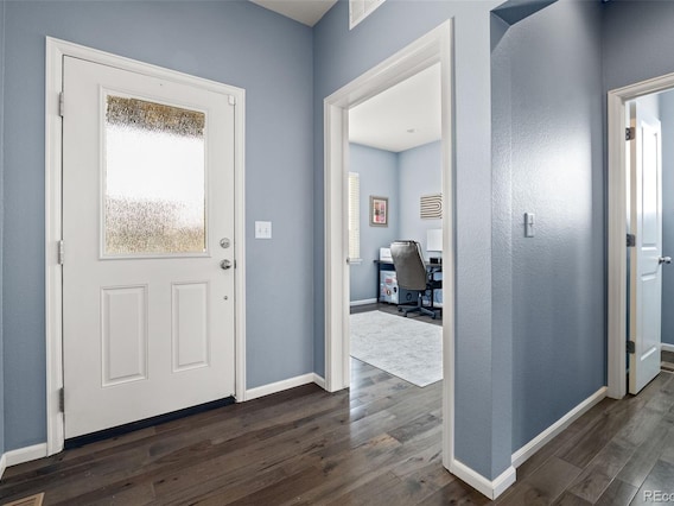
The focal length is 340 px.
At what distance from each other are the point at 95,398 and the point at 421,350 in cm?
259

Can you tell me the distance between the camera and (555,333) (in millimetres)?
1883

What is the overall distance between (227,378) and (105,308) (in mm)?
846

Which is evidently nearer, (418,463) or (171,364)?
(418,463)

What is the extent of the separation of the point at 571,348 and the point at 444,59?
1.74 meters

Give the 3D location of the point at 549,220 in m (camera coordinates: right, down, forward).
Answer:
(1.14, -0.17, 1.82)

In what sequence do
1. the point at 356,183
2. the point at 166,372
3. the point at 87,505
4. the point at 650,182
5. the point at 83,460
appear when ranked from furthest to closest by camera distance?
the point at 356,183, the point at 650,182, the point at 166,372, the point at 83,460, the point at 87,505

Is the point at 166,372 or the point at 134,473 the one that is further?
the point at 166,372

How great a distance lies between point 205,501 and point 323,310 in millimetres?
1331

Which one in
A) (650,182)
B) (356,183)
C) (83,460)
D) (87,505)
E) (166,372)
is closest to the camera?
(87,505)

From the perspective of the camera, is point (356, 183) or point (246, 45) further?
point (356, 183)

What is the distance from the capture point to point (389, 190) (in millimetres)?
6318

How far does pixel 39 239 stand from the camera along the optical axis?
1703mm

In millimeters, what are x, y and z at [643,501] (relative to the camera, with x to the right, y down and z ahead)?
(1244, 1008, 1382)

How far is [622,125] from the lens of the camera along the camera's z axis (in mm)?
2251

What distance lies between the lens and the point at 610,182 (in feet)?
7.52

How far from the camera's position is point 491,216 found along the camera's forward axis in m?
1.39

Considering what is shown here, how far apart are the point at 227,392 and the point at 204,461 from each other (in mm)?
608

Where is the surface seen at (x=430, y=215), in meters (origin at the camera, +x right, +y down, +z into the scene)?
(1.58, -0.63, 5.82)

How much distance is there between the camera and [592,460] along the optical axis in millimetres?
1650

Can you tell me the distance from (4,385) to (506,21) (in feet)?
9.06

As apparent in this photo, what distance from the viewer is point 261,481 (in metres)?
1.53

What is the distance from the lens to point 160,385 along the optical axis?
2045 mm
